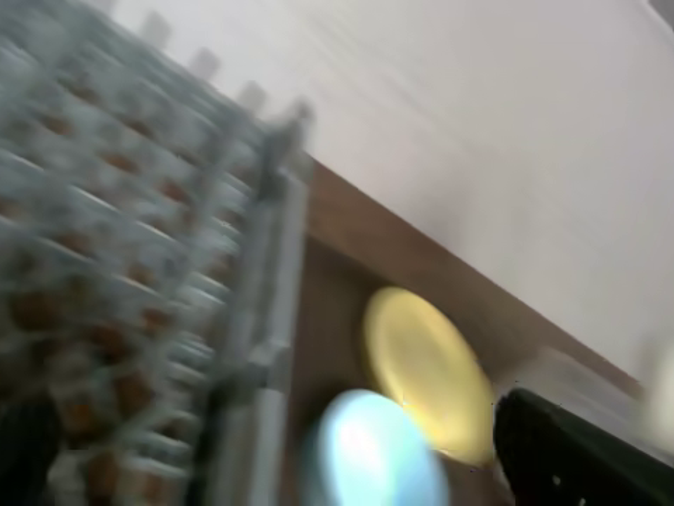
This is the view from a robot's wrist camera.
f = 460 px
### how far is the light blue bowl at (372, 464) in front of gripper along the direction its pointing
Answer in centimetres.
20.4 centimetres

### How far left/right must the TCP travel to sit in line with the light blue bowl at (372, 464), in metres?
Right: 0.088 metres

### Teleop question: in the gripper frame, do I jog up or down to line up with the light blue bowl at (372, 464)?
Down

